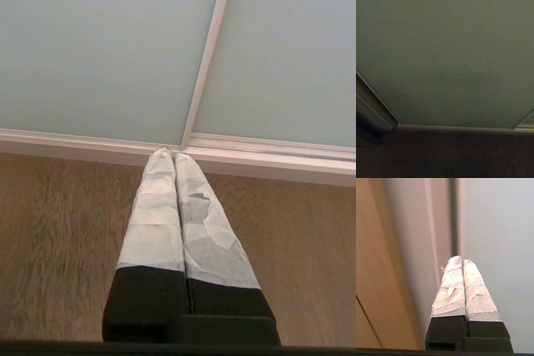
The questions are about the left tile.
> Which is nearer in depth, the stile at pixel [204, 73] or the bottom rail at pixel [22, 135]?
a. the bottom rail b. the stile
b. the stile
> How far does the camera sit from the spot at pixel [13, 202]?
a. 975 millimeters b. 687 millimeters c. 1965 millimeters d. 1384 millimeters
b. 687 millimeters
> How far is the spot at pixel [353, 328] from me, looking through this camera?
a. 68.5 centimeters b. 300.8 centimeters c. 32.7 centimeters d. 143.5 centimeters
a. 68.5 centimeters
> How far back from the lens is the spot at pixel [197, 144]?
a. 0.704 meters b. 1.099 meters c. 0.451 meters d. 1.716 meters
a. 0.704 meters
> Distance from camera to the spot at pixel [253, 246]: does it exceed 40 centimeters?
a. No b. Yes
b. Yes
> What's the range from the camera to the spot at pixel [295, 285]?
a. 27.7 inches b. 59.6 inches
a. 27.7 inches
